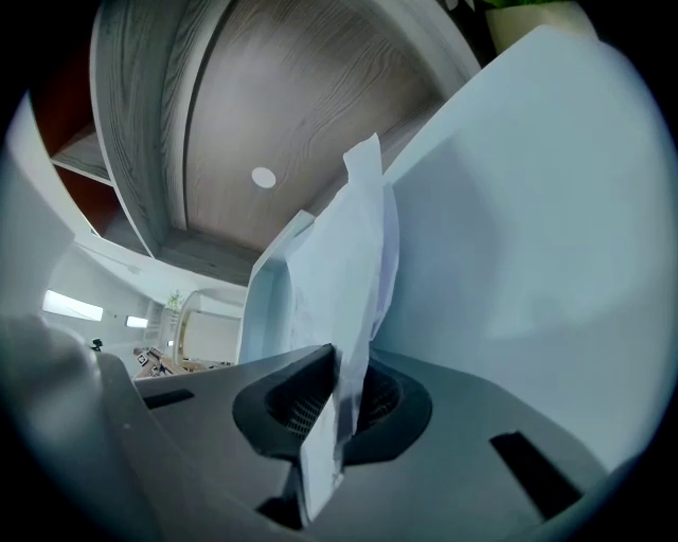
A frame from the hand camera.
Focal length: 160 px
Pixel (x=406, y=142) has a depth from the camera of 0.168 m.
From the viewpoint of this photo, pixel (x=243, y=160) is 0.234 m away.
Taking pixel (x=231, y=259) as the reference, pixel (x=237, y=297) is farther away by 0.747 m.
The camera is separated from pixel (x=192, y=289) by 1.123 m.
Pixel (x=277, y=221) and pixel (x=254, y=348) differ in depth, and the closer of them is pixel (x=254, y=348).
